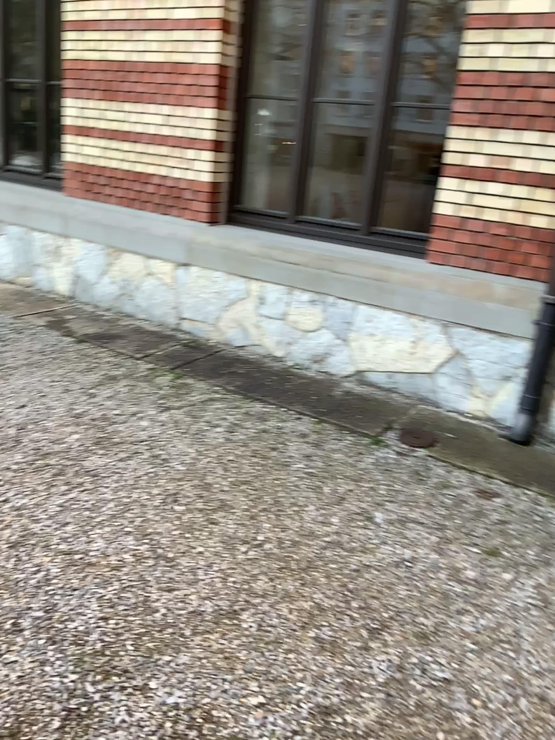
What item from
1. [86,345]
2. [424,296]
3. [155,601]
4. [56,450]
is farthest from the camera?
[86,345]

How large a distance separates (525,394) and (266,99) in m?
2.65

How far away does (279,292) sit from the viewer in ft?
15.6

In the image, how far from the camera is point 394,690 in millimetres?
2059

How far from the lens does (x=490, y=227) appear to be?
13.0ft

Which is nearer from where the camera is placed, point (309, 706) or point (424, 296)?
point (309, 706)

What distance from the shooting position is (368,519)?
2984mm

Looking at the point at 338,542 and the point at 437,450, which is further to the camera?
the point at 437,450

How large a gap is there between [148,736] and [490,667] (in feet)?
3.51

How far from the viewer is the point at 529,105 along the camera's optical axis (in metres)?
3.71

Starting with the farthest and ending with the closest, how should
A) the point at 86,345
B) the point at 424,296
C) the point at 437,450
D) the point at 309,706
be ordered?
1. the point at 86,345
2. the point at 424,296
3. the point at 437,450
4. the point at 309,706

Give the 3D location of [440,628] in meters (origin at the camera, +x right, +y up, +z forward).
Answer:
(0.55, -0.87, 2.35)

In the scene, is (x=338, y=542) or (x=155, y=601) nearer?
(x=155, y=601)

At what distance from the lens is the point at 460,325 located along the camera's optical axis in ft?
13.5

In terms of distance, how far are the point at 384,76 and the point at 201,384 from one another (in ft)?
7.39

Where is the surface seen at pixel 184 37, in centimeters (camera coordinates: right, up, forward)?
(-65, 233, 483)

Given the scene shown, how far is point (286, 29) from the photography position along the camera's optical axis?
4.63 m

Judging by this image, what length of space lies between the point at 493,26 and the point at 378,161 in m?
1.05

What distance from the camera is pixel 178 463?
331 centimetres

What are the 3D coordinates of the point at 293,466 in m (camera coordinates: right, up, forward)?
(0.08, -0.47, 3.40)

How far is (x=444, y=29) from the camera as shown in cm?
415

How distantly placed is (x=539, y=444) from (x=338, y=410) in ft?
3.63

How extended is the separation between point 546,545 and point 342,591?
0.99m
